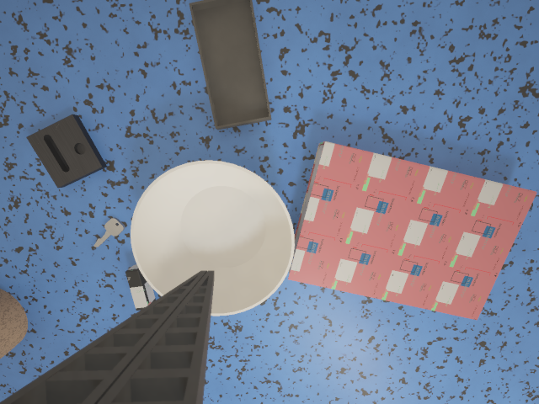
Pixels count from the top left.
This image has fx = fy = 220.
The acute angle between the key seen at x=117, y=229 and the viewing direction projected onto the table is 46°.
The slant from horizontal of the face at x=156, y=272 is 78°.
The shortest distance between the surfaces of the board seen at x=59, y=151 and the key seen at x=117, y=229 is 5.9 centimetres.
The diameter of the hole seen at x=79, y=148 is 1.3 centimetres.
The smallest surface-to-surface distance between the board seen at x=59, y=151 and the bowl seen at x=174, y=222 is 8.7 centimetres.
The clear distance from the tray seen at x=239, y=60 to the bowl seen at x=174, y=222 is 4.7 centimetres.
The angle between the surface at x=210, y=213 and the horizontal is 0°.
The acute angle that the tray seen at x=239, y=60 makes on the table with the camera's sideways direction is 80°.
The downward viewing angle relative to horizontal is 79°.
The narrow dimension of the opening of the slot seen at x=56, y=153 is 1.0 centimetres.
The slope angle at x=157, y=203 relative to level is 64°.
